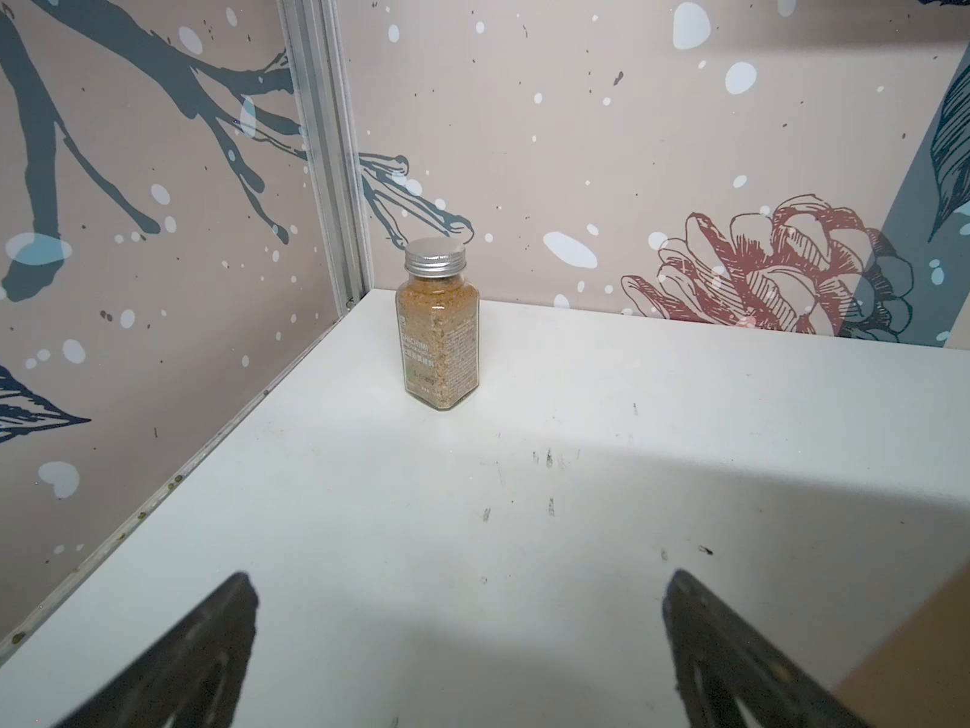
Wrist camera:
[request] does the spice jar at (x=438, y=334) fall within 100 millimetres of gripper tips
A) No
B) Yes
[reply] A
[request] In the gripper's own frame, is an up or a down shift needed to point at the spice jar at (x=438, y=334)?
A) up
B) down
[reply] B
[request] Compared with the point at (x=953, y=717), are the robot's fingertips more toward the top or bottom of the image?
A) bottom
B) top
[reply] B
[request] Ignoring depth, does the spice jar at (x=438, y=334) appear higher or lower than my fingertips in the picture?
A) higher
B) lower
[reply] A
